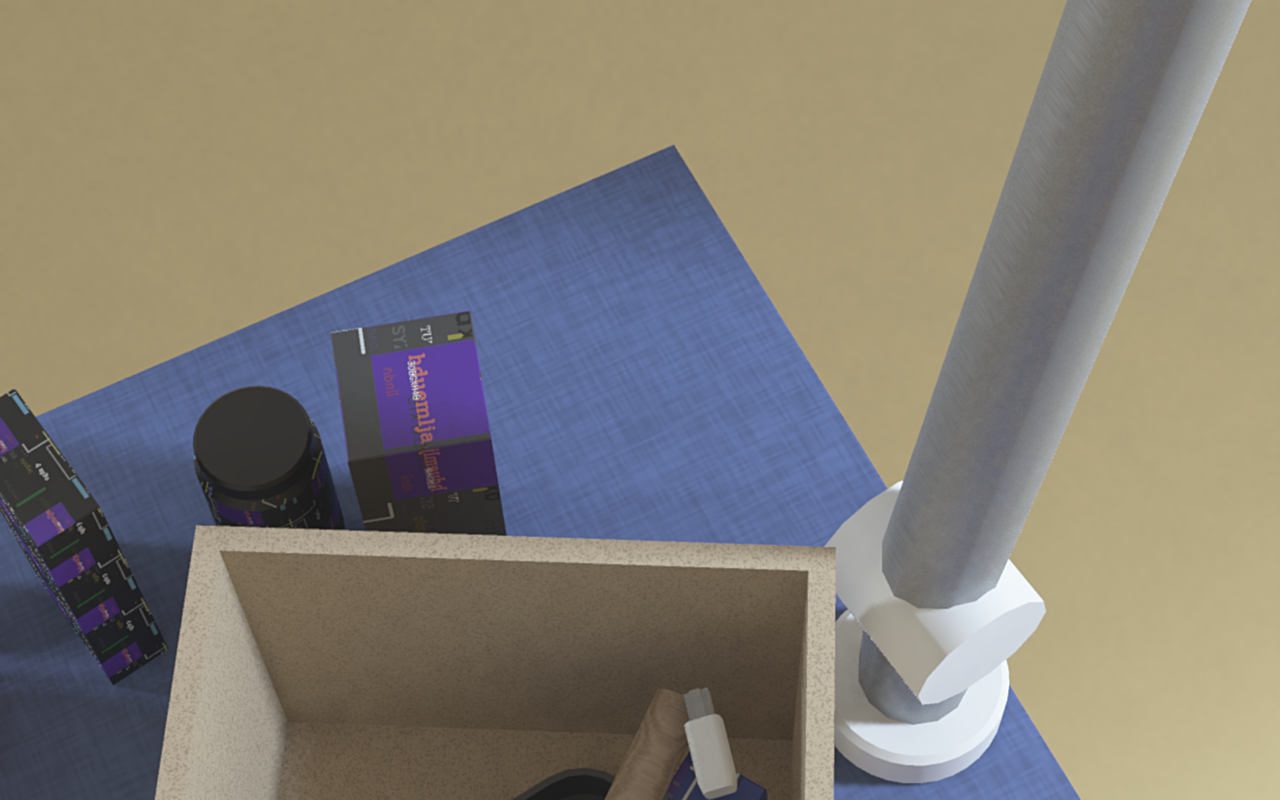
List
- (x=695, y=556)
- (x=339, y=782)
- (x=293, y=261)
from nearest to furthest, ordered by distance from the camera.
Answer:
(x=695, y=556) → (x=339, y=782) → (x=293, y=261)

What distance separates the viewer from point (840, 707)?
1291mm

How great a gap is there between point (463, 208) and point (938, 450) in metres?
1.492

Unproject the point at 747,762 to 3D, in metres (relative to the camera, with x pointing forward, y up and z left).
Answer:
(1.311, -0.195, -0.058)

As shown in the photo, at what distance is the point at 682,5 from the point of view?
2634mm

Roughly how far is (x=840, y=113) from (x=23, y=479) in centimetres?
148.9

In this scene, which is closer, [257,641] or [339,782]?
[257,641]

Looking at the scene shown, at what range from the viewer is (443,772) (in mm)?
1312

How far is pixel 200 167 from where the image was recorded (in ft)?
8.346

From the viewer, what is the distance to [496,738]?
1.321m

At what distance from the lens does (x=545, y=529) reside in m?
1.384

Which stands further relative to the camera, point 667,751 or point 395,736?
point 395,736

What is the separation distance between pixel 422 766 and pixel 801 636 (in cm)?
24.4

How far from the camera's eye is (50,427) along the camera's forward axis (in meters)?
1.423

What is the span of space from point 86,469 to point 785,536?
0.406 meters

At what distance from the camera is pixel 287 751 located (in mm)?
1319

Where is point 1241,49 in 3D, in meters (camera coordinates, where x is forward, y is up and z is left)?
(2.590, 0.373, -0.640)
